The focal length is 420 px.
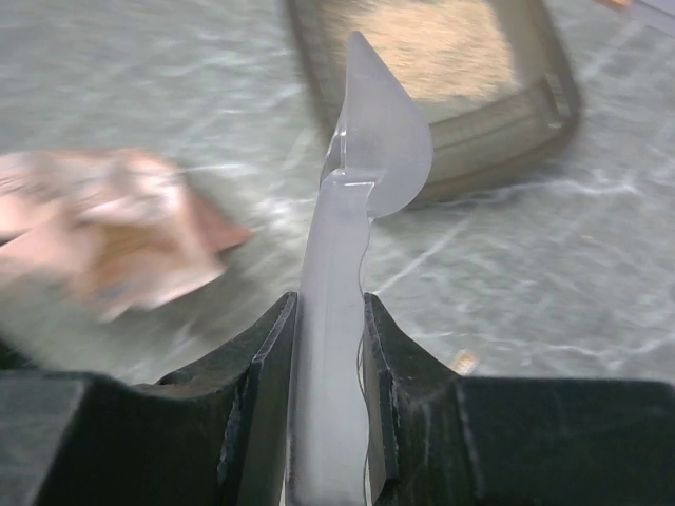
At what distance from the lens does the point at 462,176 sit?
0.397m

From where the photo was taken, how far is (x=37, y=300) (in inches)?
18.82

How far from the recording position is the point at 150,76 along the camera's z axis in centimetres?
51.6

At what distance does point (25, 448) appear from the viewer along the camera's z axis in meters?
0.030

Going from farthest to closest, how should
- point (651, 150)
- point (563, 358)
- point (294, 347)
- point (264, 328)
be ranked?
point (651, 150) → point (563, 358) → point (294, 347) → point (264, 328)

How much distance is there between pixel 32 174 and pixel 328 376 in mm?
320

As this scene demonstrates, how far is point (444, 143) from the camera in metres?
0.405

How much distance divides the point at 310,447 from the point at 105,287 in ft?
0.826

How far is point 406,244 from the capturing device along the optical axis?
466mm

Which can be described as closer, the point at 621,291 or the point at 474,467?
the point at 474,467

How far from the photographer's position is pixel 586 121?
18.82 inches

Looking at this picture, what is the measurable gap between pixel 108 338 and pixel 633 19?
28.54 inches

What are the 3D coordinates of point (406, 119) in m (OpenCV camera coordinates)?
(0.026, -0.055, 0.174)

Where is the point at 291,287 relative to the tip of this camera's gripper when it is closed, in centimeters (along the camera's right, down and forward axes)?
(-5.5, 2.2, 31.5)

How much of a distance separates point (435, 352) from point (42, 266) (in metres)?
0.358

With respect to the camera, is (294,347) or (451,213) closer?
(294,347)

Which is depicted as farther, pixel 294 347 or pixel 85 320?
pixel 85 320

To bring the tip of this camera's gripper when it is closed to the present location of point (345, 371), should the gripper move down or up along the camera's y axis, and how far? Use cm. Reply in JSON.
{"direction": "down", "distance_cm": 2.0}

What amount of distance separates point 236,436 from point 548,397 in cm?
4.9

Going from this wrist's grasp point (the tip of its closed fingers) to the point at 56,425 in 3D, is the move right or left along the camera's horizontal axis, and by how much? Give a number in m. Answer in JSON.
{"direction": "left", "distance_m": 0.017}

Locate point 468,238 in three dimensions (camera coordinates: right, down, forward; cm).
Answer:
(13.8, -1.3, 46.3)

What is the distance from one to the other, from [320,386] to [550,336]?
0.391 metres

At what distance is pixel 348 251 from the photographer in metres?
0.154

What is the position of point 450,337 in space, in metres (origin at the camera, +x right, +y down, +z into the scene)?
(0.114, 0.094, 0.447)

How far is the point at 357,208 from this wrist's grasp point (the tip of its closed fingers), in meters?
0.040

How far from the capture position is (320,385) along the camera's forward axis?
0.421 feet

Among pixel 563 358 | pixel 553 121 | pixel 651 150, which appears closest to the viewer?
pixel 553 121
